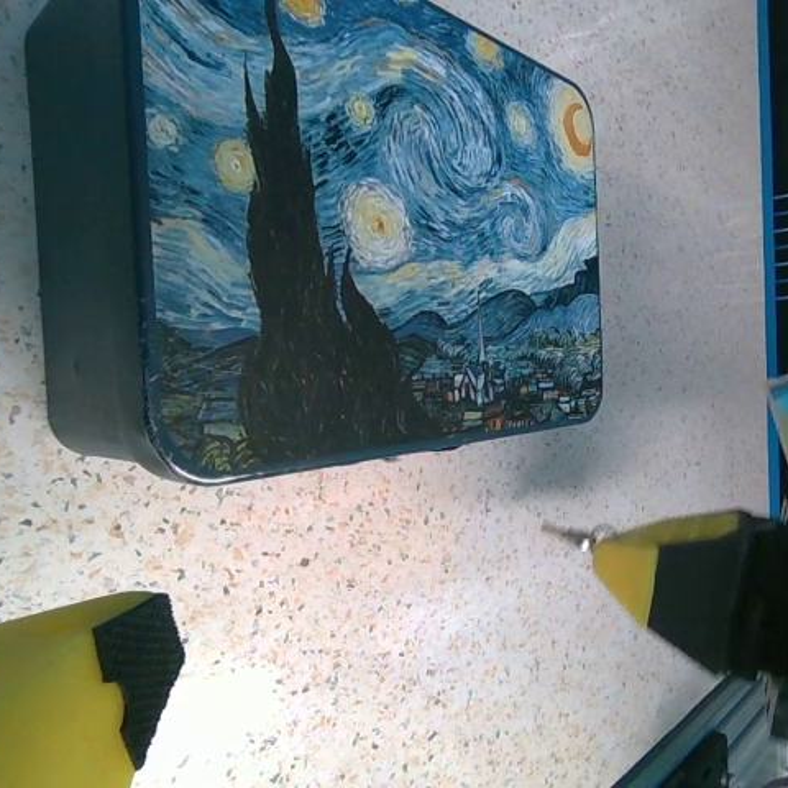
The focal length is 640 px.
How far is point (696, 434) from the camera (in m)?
0.509
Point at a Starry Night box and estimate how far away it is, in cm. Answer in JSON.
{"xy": [319, 229], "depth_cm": 15.4}
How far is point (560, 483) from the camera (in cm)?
36.2
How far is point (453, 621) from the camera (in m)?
0.295
